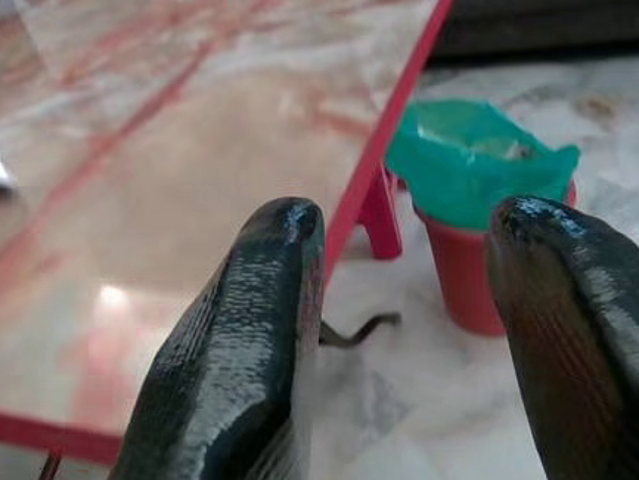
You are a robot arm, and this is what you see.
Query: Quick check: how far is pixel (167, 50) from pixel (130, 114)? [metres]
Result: Looks like 0.112m.
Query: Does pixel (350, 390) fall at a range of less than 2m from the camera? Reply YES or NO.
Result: YES
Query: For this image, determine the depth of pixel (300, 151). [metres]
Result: 0.270m or so.
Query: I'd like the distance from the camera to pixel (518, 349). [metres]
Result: I'd say 0.089m.
